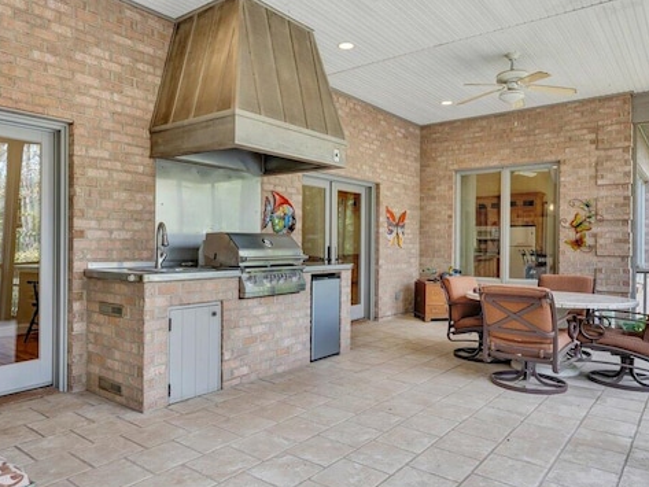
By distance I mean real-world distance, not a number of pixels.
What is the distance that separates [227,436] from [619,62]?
5.64 meters

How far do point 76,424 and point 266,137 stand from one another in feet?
8.08

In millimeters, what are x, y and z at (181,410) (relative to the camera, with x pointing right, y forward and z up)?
(-1027, 3478, -1203)

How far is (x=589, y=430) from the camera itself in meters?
3.21

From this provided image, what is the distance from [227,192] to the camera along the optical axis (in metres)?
5.08

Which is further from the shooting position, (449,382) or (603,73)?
(603,73)

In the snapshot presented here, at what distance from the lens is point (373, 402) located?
371cm

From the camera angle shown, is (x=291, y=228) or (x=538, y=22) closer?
(x=538, y=22)

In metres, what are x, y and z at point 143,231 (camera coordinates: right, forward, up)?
(-1.60, 4.29, 0.11)

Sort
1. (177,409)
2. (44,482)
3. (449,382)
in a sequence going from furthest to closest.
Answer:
1. (449,382)
2. (177,409)
3. (44,482)

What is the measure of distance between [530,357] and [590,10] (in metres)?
3.05

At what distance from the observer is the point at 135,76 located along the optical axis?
13.9 feet

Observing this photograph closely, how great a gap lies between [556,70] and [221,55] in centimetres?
401

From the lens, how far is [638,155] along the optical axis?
7081 millimetres

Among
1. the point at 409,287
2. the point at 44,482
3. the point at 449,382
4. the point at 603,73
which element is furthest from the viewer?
the point at 409,287

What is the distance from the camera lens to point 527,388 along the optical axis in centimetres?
403

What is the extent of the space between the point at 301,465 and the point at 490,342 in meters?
2.17

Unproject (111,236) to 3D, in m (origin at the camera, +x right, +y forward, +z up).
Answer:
(-1.78, 4.05, 0.06)

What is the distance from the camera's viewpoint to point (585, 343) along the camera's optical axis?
13.9 feet

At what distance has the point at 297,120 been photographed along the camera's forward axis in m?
4.27

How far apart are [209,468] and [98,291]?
1.87 m

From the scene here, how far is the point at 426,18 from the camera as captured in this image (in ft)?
14.8

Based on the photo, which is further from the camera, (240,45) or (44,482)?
(240,45)
